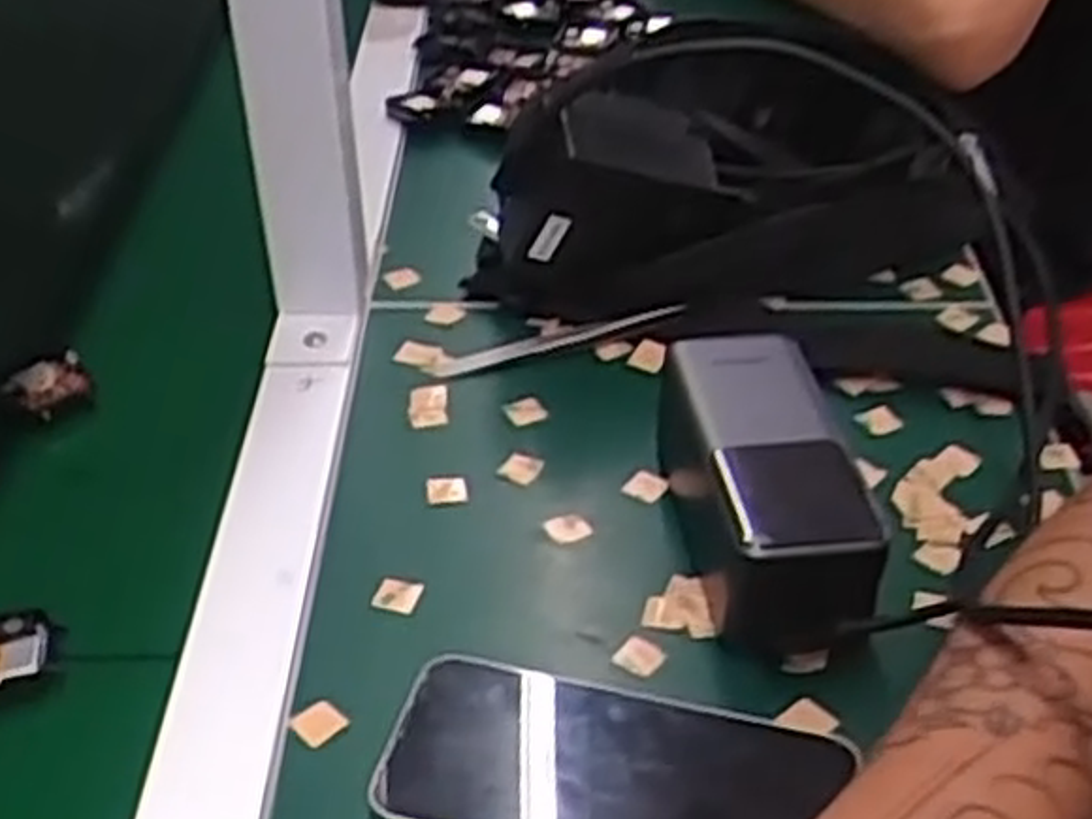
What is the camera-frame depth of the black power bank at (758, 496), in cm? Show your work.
Edge pixels: (718, 336), (822, 649)
Physical span across the line of sight ≈ 12.1 cm
Span in pixels = √((822 - 718)² + (649 - 336)²) = 330 px
Focal length ≈ 1340 px
Depth = focal length × physical span / span in pixels = 1340 × 12.1 / 330 = 49.1 cm
